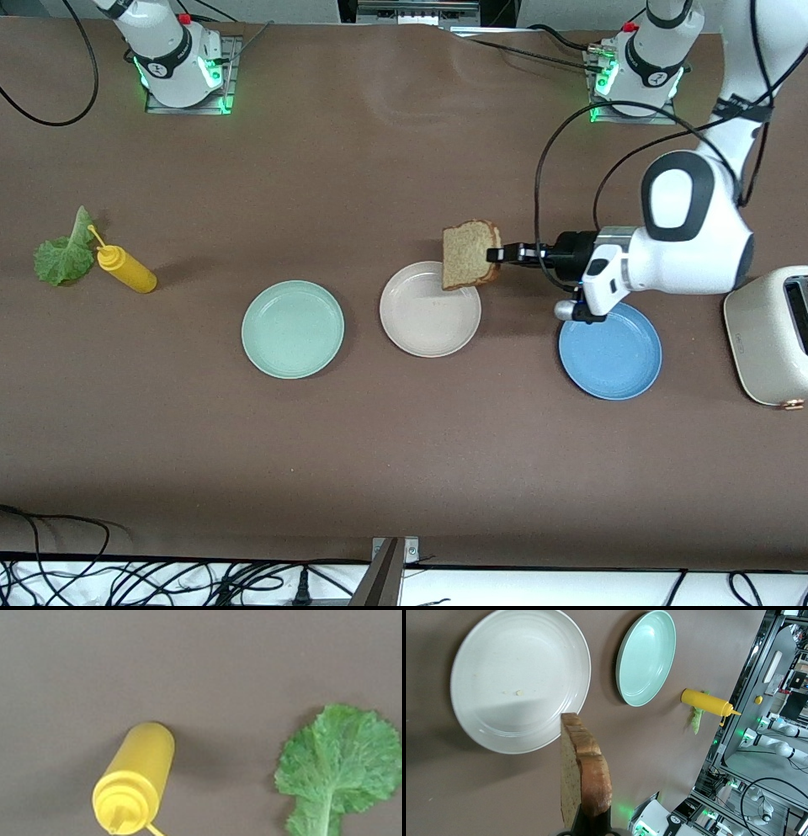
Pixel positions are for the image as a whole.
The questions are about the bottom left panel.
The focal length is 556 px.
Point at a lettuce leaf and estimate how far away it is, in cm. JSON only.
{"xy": [344, 770], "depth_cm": 51.2}
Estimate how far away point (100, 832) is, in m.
0.549
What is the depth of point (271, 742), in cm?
52.6
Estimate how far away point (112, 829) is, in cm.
37.7
